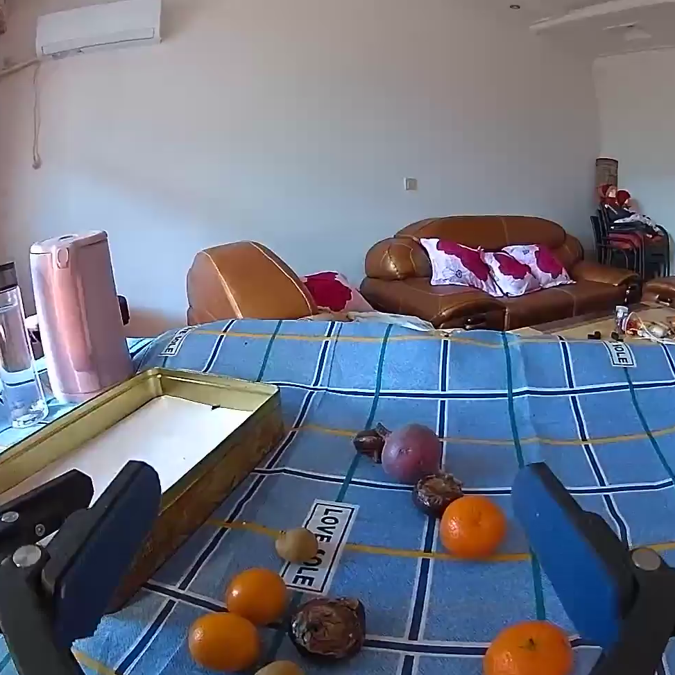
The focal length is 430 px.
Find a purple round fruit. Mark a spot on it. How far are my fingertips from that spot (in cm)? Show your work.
Where the fingertips would meet: at (338, 459), depth ≈ 12.9 cm
Purple round fruit: at (412, 448), depth ≈ 33.6 cm
Forward = object depth − fingertip depth = 33.6 − 12.9 = 20.7 cm
Right of the fingertips ≈ 6.2 cm
Down from the fingertips ≈ 5.0 cm
Total distance = √(forward² + right² + down²) = √(20.7² + 6.2² + 5.0²) = 22.2 cm
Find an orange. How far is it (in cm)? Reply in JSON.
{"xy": [528, 658], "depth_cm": 15.0}
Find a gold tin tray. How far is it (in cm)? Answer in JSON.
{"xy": [208, 479], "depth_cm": 31.9}
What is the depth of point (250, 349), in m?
0.576
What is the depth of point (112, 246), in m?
2.298
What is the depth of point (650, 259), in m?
3.030
